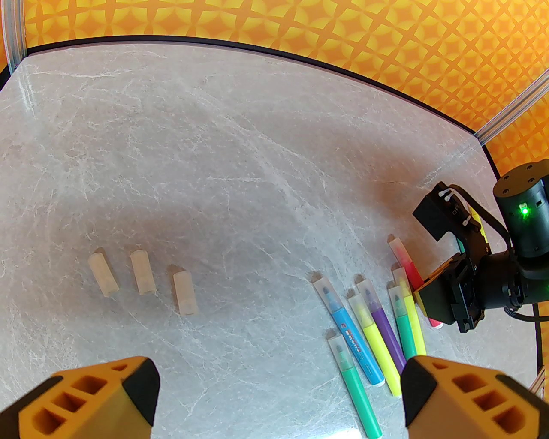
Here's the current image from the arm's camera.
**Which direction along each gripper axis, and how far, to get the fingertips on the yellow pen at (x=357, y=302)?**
Right 99 mm, down 112 mm, forward 152 mm.

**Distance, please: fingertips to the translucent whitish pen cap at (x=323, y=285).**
198 mm.

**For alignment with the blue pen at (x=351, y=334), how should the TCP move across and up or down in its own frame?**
Right 87 mm, down 126 mm.

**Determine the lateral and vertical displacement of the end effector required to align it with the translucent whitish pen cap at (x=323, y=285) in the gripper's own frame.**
Right 62 mm, down 95 mm.

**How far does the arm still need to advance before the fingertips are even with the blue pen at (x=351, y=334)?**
121 mm.

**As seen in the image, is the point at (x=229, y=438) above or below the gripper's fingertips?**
Below.

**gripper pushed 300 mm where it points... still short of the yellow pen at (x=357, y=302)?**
No.

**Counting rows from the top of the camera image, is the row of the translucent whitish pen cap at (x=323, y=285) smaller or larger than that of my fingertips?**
Smaller.

